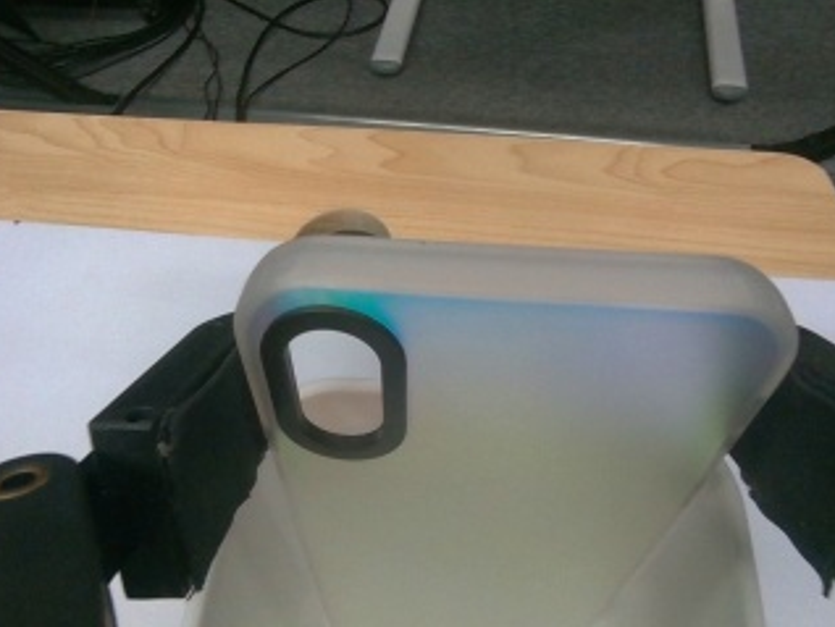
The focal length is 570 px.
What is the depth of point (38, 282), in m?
0.253
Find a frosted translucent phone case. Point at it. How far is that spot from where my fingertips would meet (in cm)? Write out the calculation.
Where the fingertips would meet: pixel (479, 344), depth ~ 11.2 cm
Frosted translucent phone case: pixel (476, 507), depth ~ 8.9 cm
Forward = object depth - fingertip depth = 8.9 - 11.2 = -2.3 cm
Right of the fingertips ~ -0.2 cm
Down from the fingertips ~ 2.4 cm
Straight-line distance = sqrt(forward**2 + right**2 + down**2) = sqrt((-2.3)**2 + (-0.2)**2 + 2.4**2) = 3.3 cm
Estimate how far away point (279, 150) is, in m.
0.321
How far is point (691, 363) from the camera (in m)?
0.070
